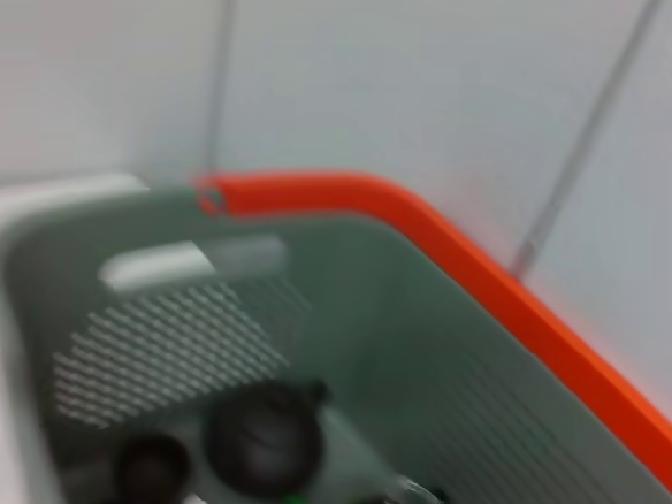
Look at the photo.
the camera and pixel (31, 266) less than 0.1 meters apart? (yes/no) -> No.
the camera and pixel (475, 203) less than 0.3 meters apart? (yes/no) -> No.
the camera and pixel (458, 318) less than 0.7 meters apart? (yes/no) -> Yes.
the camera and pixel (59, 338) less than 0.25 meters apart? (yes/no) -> No.
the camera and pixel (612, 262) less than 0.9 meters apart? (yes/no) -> Yes.
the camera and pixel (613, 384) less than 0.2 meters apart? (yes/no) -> No.
